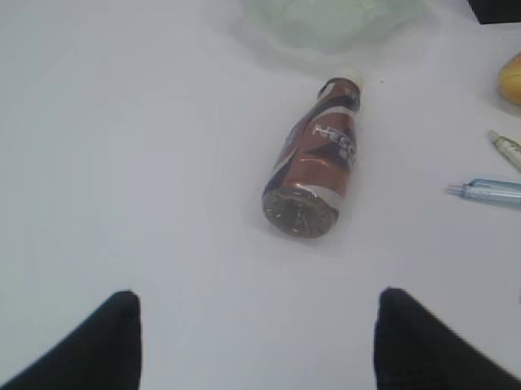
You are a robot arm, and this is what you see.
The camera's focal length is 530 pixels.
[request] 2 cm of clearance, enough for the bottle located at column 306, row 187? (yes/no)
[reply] No.
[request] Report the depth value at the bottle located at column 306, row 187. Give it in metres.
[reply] 0.369 m from the camera.
